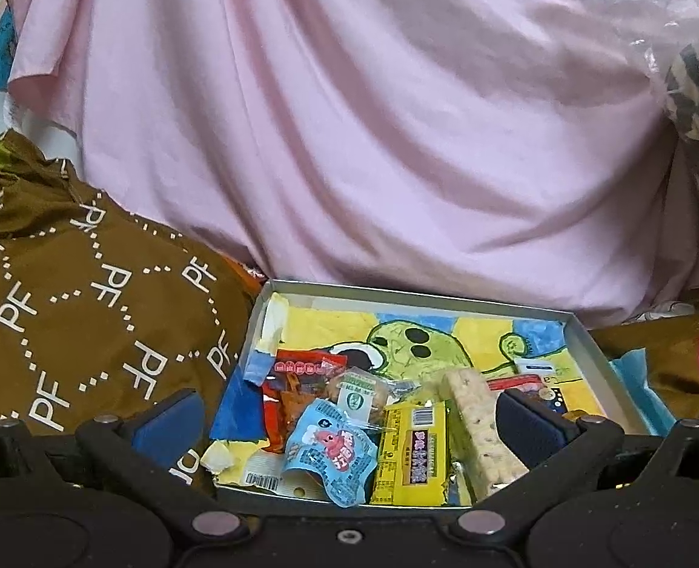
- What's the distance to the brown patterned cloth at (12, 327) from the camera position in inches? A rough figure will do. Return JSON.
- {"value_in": 9}
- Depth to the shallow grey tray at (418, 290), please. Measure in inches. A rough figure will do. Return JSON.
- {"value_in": 19}
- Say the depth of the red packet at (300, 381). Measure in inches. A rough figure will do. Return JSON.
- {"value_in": 14}
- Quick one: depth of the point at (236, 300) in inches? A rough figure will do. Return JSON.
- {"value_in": 15}
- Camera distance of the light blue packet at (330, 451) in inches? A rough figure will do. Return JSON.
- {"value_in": 11}
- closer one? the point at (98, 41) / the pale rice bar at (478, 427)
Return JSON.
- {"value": "pale rice bar at (478, 427)"}
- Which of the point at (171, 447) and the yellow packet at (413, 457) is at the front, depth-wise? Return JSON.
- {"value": "point at (171, 447)"}
